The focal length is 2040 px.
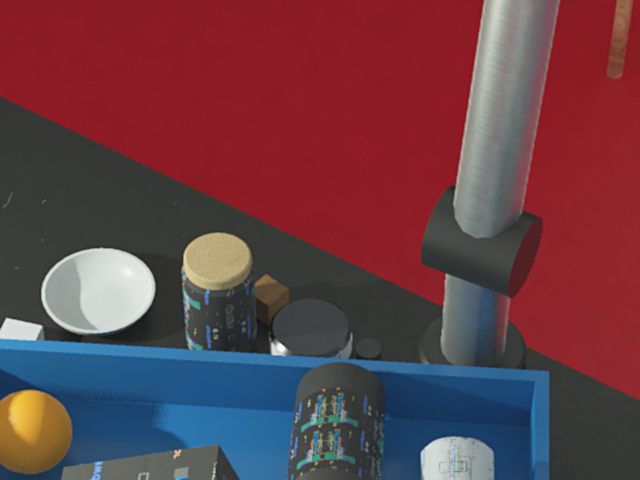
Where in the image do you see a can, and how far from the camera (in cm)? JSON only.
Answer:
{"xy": [311, 330], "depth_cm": 208.5}

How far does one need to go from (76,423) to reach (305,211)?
1.530 metres

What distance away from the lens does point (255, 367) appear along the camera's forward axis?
6.584 feet

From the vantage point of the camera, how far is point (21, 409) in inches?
76.79

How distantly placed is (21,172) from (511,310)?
4.229 feet

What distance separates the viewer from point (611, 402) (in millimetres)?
2067

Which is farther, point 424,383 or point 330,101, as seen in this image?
point 330,101

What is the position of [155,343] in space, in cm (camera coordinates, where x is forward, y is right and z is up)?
(211.9, -17.1, -10.7)

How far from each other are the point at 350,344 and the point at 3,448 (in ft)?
1.226

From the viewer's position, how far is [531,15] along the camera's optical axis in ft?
5.788

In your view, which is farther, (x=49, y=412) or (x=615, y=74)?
(x=615, y=74)

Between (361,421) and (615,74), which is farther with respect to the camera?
(615,74)

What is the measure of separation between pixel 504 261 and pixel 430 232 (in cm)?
7.7

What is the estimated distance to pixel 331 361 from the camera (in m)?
2.005

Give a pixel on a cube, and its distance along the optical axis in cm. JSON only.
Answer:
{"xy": [269, 298], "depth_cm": 211.9}

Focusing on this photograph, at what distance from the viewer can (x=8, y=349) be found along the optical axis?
2.016m

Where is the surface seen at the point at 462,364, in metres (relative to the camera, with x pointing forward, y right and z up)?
(2.046, 0.143, -0.125)

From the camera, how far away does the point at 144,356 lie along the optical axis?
2.009 meters

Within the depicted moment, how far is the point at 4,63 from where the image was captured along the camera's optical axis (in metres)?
3.798
